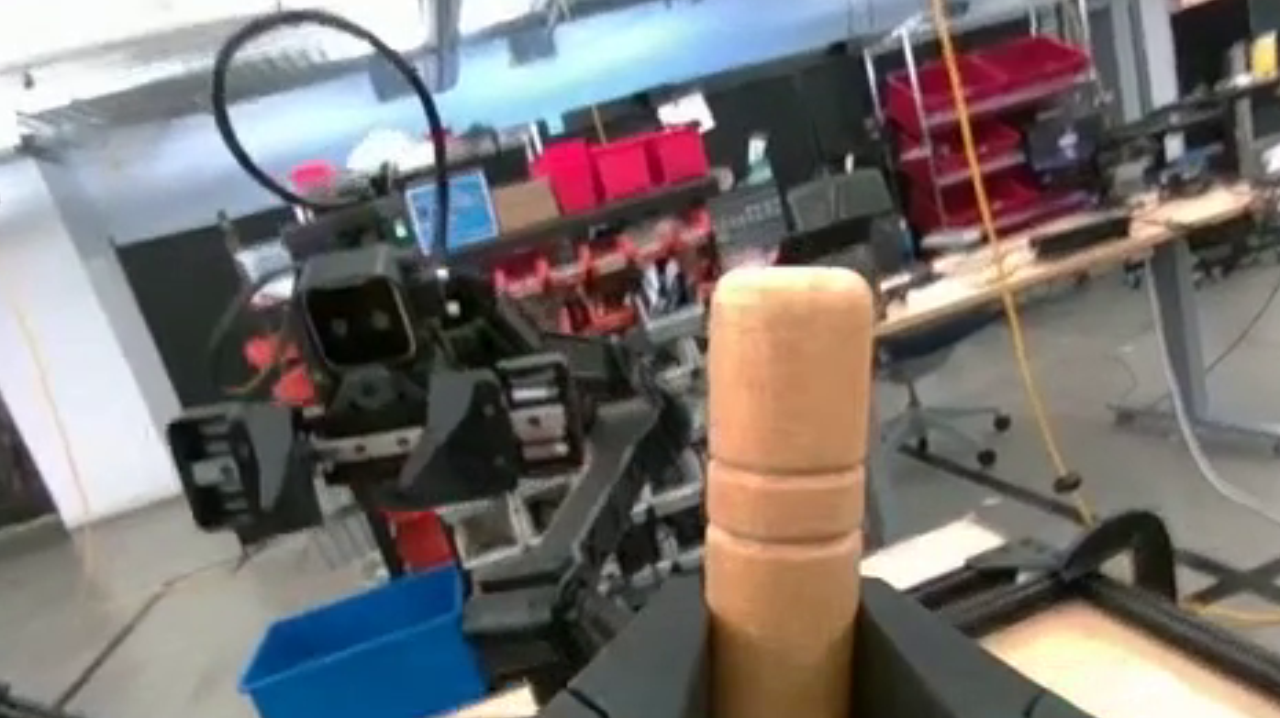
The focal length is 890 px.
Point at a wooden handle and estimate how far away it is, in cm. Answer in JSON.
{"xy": [791, 314], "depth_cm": 8.2}
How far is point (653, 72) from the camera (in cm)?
463.1
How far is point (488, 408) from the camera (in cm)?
39.2
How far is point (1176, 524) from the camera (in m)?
2.431
